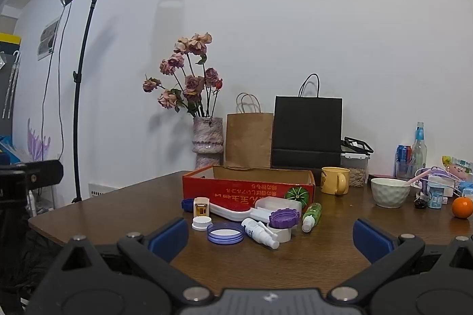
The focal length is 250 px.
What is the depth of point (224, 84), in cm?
107.3
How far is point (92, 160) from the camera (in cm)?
128.2
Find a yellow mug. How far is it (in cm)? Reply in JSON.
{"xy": [334, 182], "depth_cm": 77.7}
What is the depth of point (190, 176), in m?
0.653
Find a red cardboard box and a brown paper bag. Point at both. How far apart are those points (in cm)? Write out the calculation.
Red cardboard box: at (243, 185), depth ≈ 59.5 cm
Brown paper bag: at (249, 132), depth ≈ 100.9 cm
Difference in the image plane ≈ 17.5 cm
Depth difference = 100.9 − 59.5 = 41.4 cm
Total distance = √(difference in the image plane² + depth difference²) = √(17.5² + 41.4²) = 44.9 cm
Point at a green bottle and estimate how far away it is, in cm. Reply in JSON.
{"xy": [311, 216], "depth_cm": 50.2}
